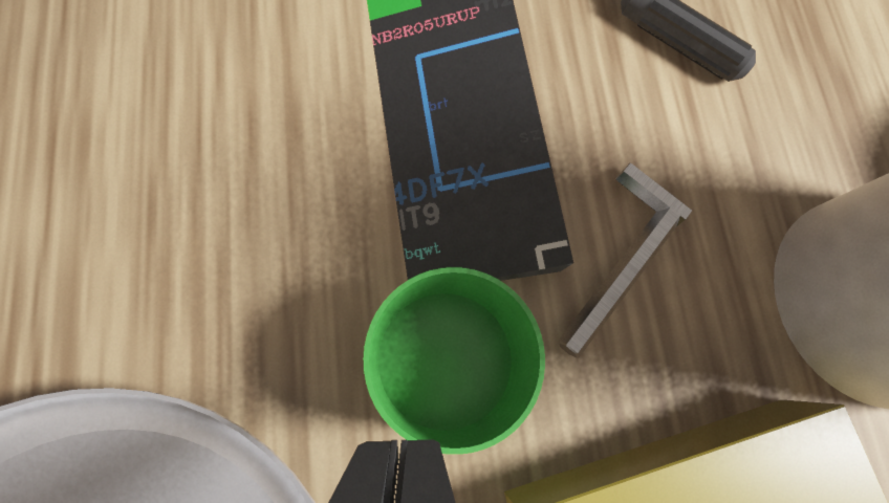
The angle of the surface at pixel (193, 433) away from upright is 62°.
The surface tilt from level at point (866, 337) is 88°.
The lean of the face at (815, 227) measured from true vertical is 3°.
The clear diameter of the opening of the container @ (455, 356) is 3.9 centimeters.
